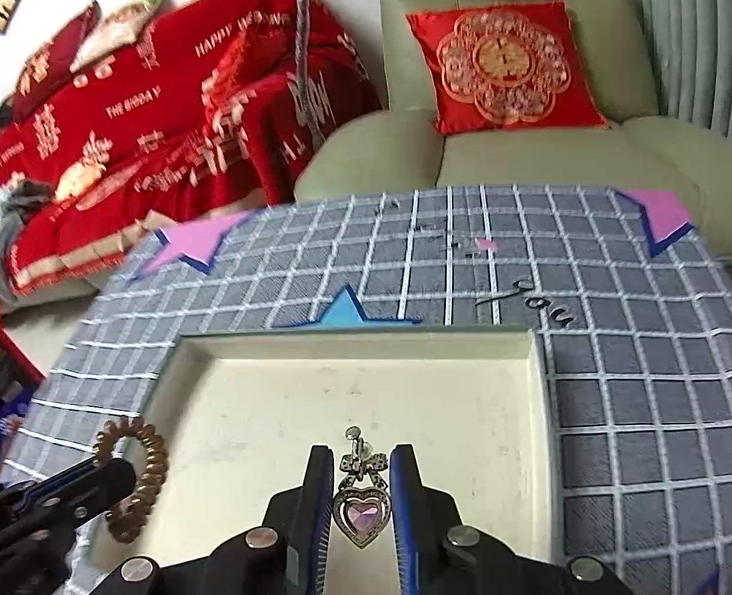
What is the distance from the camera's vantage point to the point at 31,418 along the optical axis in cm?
34.9

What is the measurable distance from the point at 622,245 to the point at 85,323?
2.090 feet

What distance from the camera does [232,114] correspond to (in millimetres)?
800

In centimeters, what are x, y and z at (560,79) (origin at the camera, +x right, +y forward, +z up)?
(44.0, 77.3, 51.9)

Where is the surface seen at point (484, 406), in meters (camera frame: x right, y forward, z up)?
(0.080, 0.260, -0.071)

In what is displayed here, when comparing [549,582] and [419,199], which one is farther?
[419,199]

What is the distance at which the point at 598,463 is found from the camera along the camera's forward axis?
0.212m

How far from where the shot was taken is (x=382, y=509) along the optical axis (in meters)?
0.111

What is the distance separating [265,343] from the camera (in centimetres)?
31.8

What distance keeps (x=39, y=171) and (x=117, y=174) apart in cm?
86.3

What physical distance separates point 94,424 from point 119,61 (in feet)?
5.447

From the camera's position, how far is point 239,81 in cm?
92.6

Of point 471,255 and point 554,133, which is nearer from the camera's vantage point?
point 471,255

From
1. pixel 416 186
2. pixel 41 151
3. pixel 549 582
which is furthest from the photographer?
pixel 41 151

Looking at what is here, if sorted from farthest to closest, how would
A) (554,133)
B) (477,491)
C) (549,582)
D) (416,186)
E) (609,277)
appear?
(554,133), (416,186), (609,277), (477,491), (549,582)

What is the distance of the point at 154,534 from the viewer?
9.08 inches

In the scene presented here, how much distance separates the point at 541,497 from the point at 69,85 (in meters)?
2.174

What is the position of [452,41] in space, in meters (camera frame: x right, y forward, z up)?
(0.204, 0.830, 0.620)

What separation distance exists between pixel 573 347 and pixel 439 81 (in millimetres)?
804

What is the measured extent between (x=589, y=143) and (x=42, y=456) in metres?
1.033

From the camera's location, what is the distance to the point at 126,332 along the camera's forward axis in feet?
1.353

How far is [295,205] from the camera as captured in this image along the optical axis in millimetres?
523

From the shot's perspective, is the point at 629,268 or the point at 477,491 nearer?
the point at 477,491
